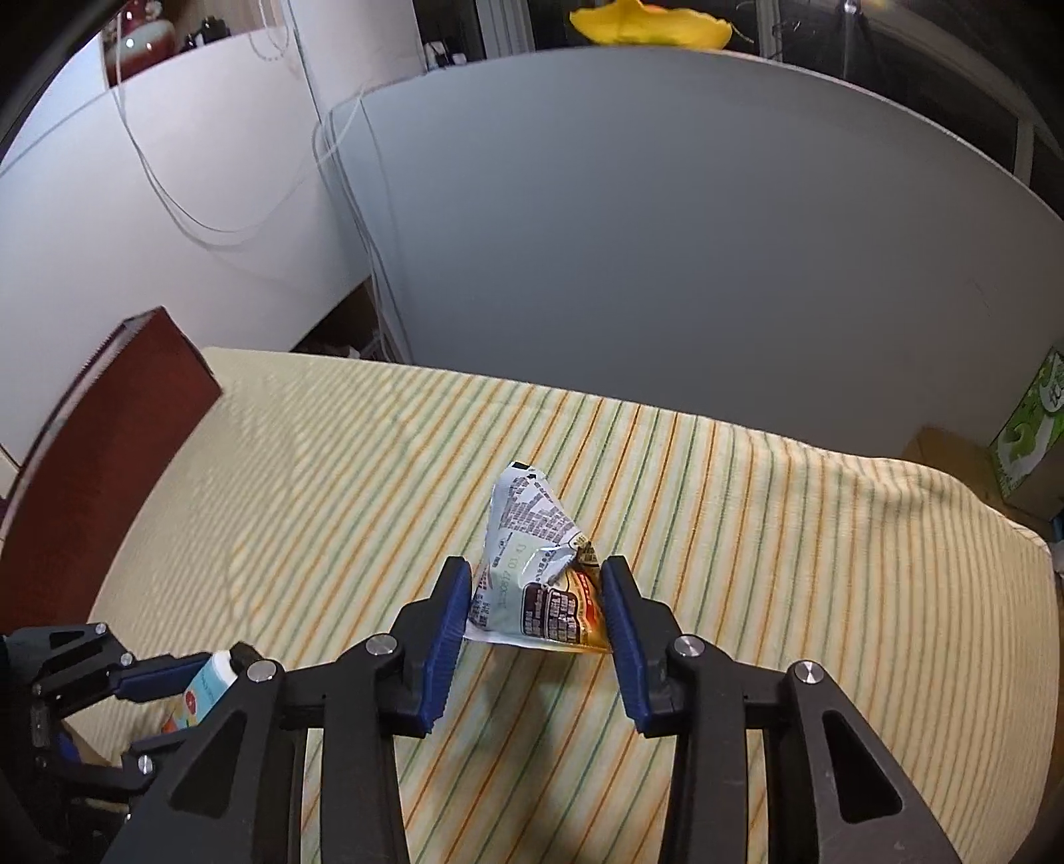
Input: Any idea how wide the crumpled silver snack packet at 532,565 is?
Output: 3.3 cm
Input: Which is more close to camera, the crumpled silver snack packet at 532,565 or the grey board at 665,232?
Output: the crumpled silver snack packet
